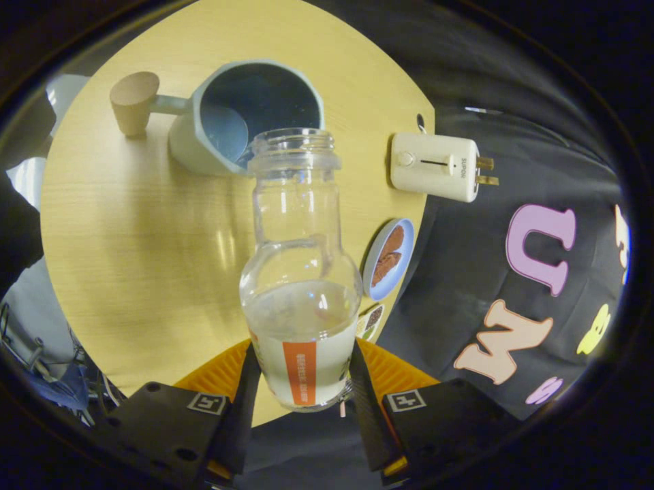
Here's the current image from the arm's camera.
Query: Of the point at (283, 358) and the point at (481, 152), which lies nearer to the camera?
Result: point at (283, 358)
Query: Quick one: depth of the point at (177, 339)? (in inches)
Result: 8.2
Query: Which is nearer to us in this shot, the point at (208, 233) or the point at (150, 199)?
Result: point at (150, 199)
